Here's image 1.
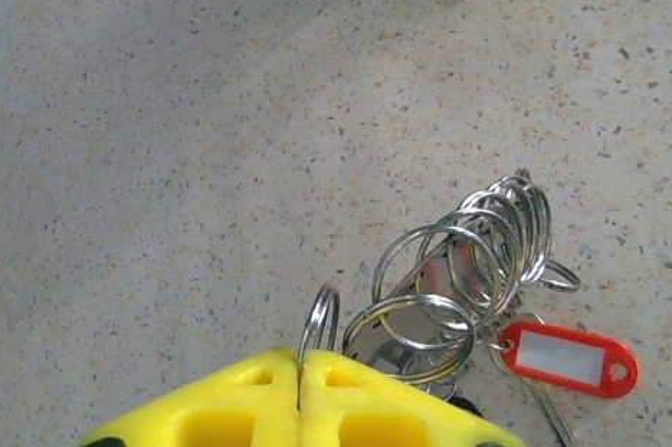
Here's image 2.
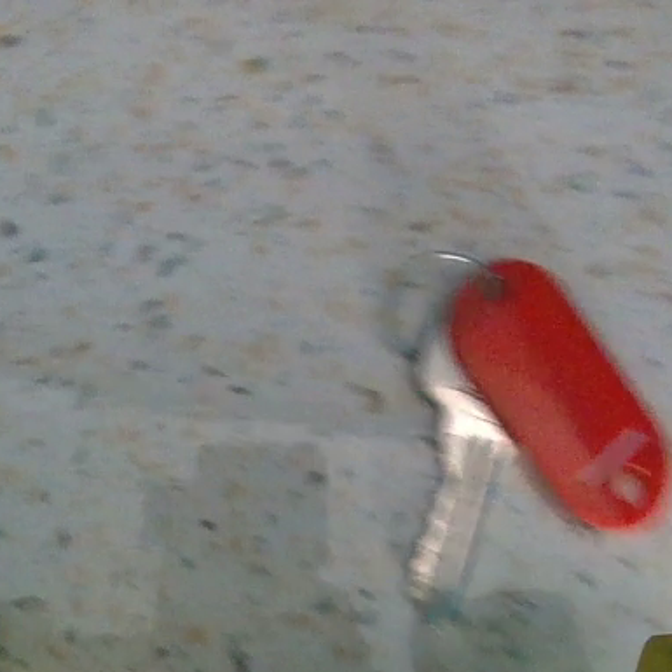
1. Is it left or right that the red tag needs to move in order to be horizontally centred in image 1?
left
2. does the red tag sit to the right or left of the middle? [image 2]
right
